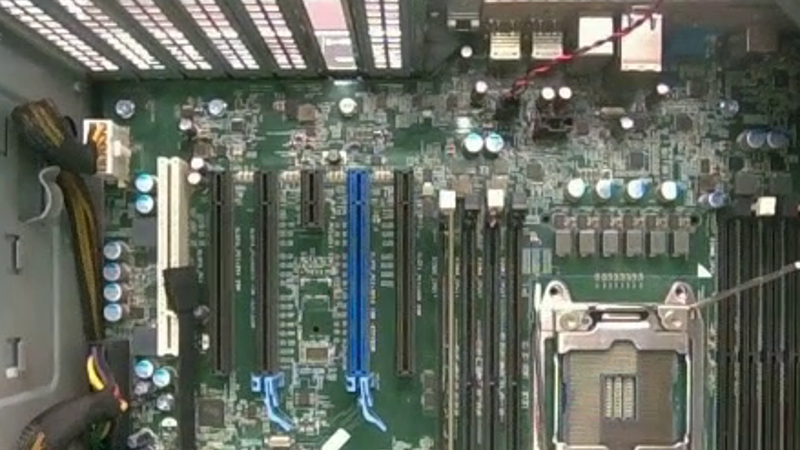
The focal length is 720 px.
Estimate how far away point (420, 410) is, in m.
0.327
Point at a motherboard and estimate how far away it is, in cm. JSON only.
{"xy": [460, 263], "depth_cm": 32.4}
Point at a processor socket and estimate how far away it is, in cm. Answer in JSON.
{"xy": [618, 381], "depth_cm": 32.4}
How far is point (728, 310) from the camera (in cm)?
32.4
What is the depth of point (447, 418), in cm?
32.4
